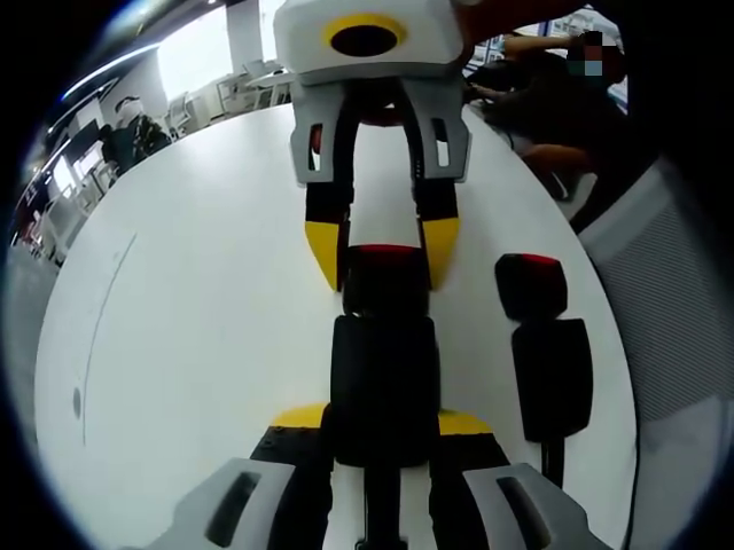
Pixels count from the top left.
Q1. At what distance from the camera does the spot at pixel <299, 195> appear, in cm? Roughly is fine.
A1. Close to 22 cm.

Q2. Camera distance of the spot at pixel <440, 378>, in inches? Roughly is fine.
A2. Looks like 5 in.

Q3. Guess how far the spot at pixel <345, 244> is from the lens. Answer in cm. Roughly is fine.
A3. The spot at pixel <345, 244> sits about 15 cm away.

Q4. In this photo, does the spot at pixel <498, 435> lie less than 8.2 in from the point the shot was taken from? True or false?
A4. true

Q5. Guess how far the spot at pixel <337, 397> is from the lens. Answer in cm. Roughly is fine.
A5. Close to 10 cm.

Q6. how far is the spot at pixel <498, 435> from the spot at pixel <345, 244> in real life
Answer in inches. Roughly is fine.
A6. Roughly 6 in.

